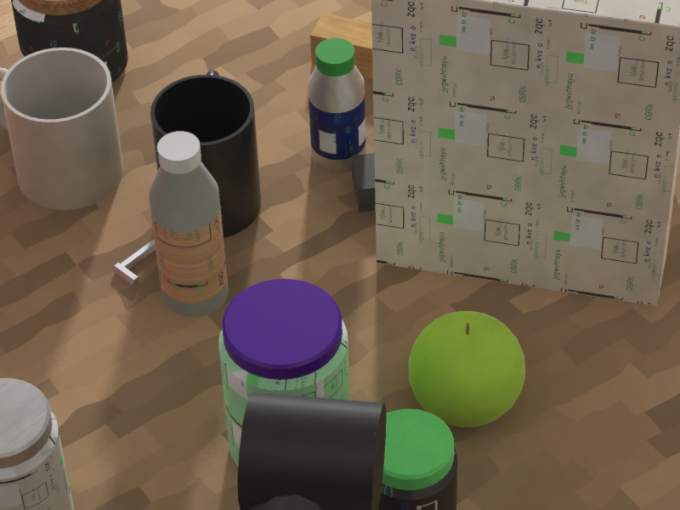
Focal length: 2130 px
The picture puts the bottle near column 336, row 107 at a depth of 1.65 meters.
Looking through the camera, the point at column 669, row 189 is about 1.50 meters away.
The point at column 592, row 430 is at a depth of 1.51 meters.
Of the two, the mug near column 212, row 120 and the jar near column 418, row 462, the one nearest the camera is the jar.
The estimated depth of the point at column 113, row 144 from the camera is 1.67 meters.
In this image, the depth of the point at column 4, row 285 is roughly 1.63 meters.
